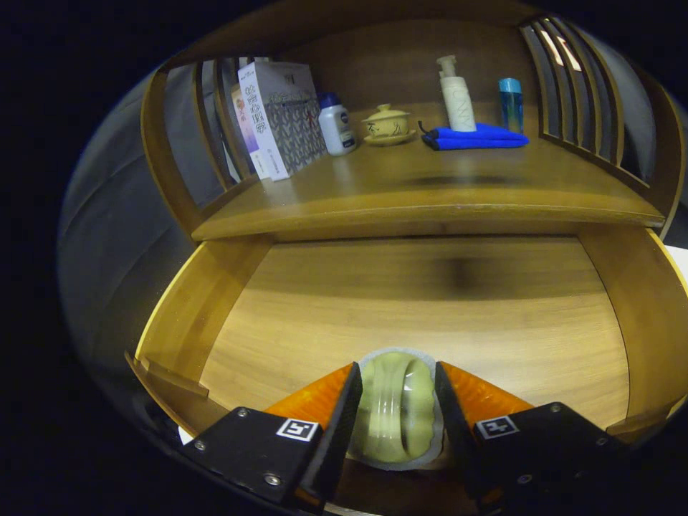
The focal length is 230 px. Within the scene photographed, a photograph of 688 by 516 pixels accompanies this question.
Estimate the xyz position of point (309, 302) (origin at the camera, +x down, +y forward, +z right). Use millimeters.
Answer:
(56, 259, -40)

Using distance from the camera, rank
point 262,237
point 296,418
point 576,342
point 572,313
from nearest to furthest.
point 296,418 → point 576,342 → point 572,313 → point 262,237

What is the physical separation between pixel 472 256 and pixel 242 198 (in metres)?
0.324

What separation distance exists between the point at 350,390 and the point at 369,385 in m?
0.028

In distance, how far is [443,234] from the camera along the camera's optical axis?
0.902 feet

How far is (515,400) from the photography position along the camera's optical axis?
0.063m

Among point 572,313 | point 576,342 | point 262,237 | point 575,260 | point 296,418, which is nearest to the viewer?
point 296,418

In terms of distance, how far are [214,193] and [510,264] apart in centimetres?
41.0

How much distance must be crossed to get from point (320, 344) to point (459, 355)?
127mm

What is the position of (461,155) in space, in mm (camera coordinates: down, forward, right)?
(-140, 223, 128)

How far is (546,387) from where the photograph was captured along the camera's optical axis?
0.329 feet

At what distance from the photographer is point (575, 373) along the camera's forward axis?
9.3cm

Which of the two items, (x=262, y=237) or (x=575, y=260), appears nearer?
(x=575, y=260)

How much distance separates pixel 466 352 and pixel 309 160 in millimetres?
370

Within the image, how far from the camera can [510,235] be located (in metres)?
0.236

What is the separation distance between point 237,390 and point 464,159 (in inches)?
14.85

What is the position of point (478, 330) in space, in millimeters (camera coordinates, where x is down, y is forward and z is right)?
(71, 167, 112)

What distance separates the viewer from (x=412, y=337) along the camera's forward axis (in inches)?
7.33

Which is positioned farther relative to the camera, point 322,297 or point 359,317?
point 322,297

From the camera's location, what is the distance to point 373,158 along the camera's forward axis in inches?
11.19

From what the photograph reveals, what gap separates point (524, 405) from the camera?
0.186 feet

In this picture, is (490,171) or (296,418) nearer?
(296,418)

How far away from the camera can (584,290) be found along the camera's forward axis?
141mm
